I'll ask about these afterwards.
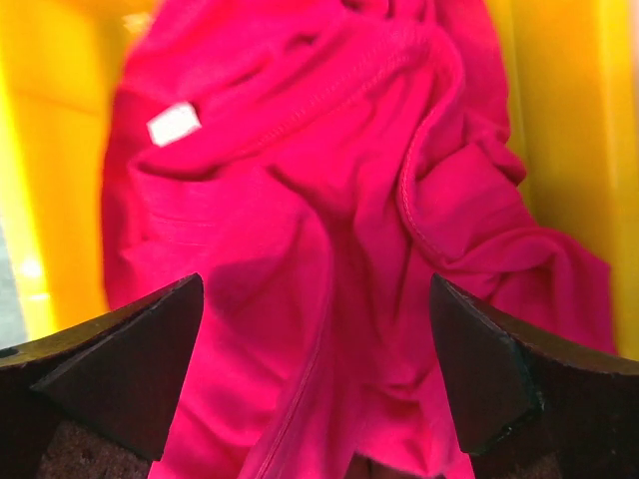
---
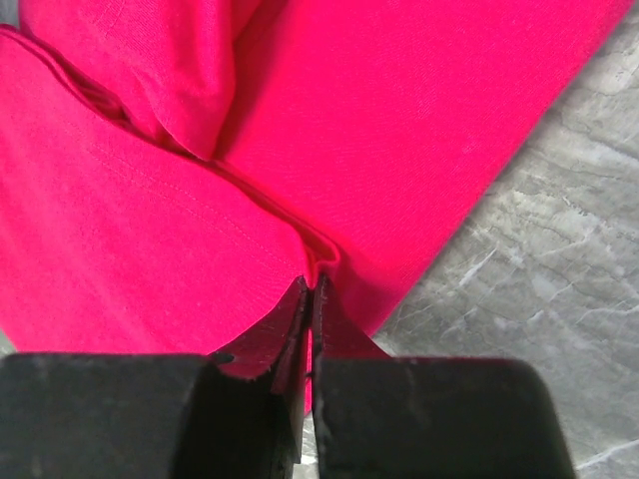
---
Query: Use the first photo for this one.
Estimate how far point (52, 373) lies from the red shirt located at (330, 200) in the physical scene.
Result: 12.2 cm.
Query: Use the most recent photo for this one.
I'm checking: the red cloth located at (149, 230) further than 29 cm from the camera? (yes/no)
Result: No.
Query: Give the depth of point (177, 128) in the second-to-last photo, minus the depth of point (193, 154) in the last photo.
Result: 3.9 cm.
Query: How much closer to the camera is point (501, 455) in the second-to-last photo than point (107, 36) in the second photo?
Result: 4.8 cm.
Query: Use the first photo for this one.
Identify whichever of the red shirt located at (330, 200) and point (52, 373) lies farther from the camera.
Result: The red shirt located at (330, 200).
